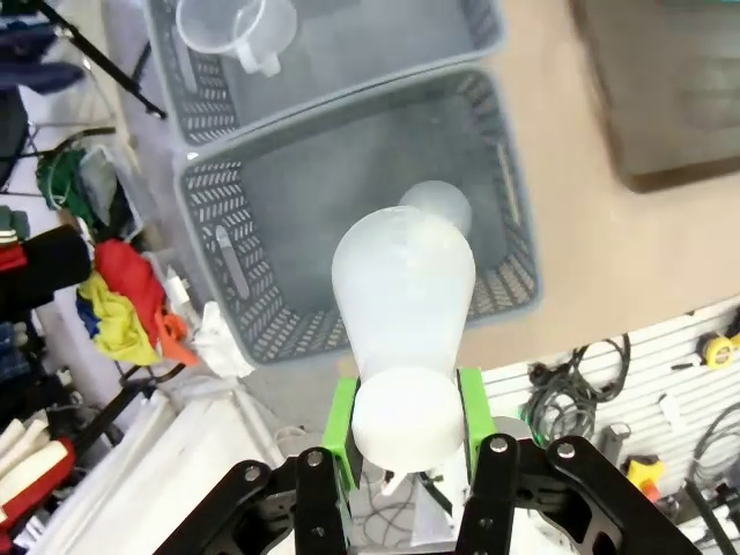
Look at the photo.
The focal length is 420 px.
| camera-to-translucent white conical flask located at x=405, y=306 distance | 167 mm |
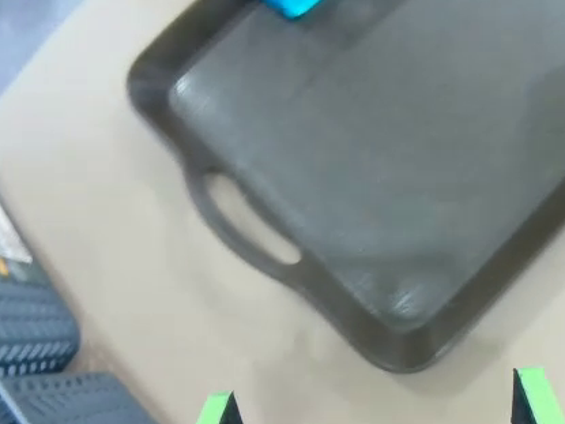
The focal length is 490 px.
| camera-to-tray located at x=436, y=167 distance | 305 mm |
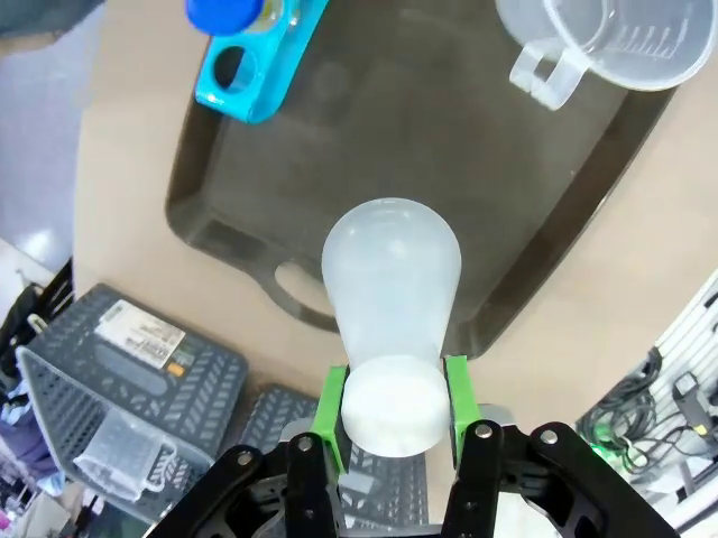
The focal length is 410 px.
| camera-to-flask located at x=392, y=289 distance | 169 mm |
